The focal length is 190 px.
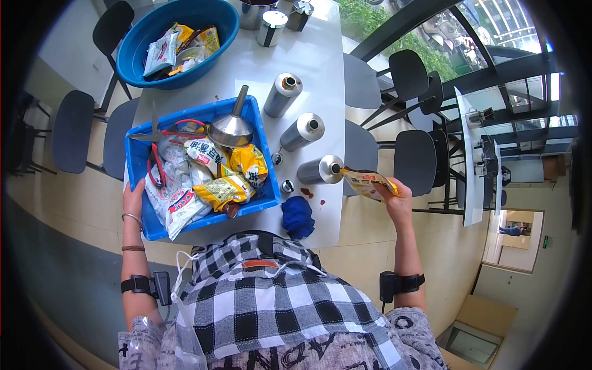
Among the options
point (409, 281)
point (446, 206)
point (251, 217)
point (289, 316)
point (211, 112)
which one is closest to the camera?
point (289, 316)

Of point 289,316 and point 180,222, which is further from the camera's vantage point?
point 180,222

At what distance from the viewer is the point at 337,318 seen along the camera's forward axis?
0.164 metres

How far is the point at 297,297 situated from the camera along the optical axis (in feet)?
0.649

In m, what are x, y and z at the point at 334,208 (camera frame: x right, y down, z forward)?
(0.124, 0.075, 0.601)

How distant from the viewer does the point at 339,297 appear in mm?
192

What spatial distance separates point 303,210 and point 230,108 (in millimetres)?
324

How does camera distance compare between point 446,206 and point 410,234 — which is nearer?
point 410,234

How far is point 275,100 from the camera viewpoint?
442mm

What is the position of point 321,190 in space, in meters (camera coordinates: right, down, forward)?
(0.080, 0.014, 0.592)

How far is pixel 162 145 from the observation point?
0.381 m

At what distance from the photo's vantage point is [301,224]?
511 millimetres

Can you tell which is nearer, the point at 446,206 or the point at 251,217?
the point at 251,217

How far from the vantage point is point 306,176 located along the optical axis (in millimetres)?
571

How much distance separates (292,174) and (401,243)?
1.159 ft

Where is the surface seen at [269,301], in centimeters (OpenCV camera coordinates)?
(-2.9, 12.4, 17.5)

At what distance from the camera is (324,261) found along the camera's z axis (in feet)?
5.790

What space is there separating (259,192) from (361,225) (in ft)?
4.105

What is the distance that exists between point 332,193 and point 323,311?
0.450 meters

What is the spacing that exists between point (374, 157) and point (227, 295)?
1.047 meters

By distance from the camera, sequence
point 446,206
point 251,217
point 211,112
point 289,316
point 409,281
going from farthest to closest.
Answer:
point 446,206 → point 251,217 → point 211,112 → point 409,281 → point 289,316

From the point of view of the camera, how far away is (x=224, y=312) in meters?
0.147

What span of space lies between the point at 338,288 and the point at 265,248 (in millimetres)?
176
